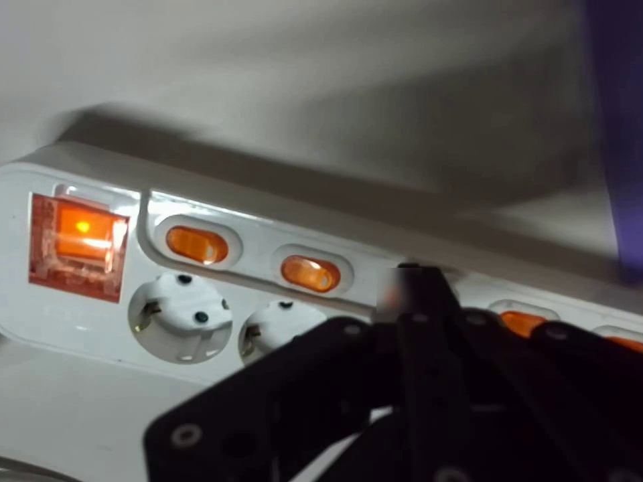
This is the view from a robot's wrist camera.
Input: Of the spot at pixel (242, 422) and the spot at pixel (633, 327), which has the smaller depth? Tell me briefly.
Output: The spot at pixel (242, 422), I think.
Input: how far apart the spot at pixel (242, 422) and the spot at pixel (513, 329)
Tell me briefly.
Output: I'd say 5.6 inches.
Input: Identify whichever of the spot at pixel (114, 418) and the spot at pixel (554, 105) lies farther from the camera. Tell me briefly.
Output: The spot at pixel (114, 418) is farther.
